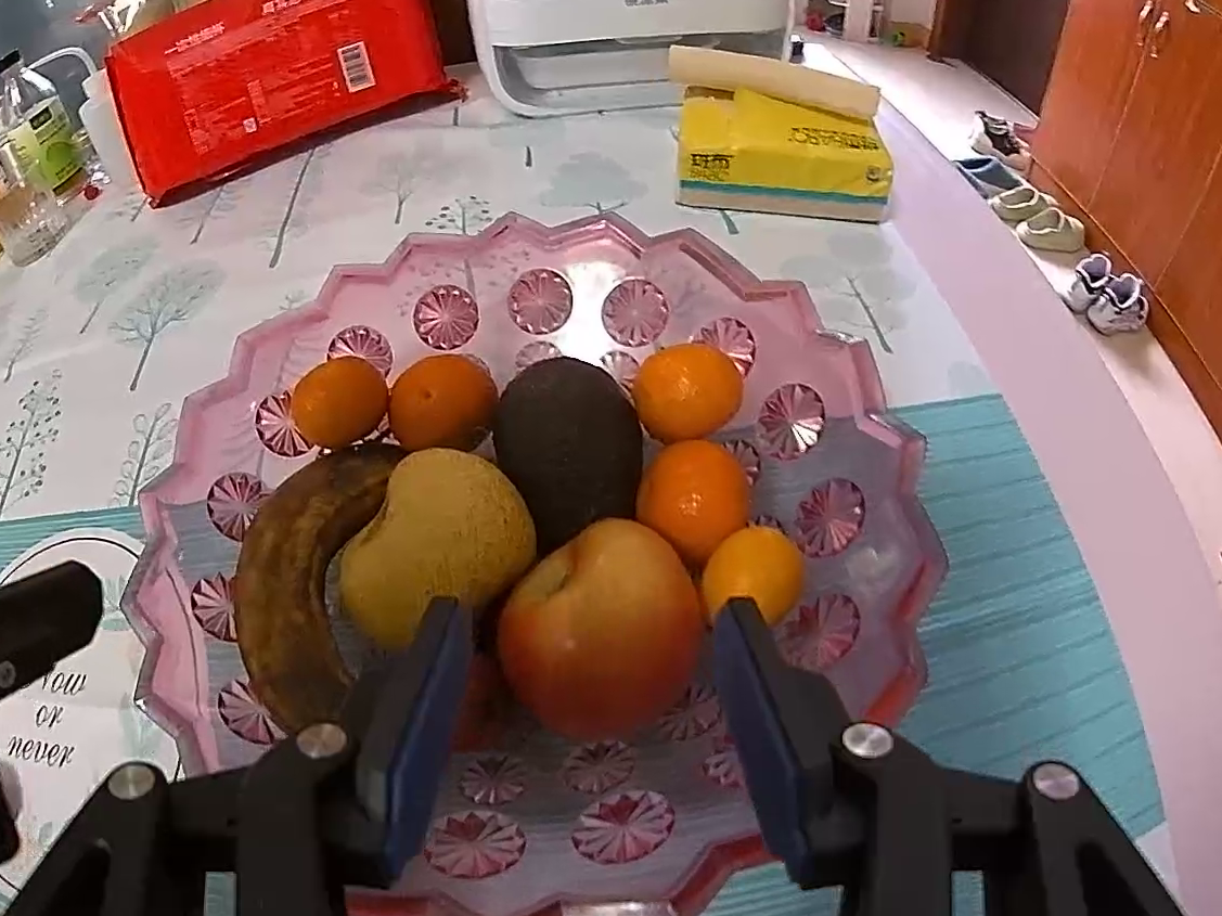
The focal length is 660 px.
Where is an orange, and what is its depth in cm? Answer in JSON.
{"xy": [687, 391], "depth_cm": 23.5}
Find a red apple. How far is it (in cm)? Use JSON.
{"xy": [603, 626], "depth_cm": 17.8}
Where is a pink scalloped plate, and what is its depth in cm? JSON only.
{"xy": [549, 836], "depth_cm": 16.3}
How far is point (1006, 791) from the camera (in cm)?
6.6
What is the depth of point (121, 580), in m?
0.26
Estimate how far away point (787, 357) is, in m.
0.25
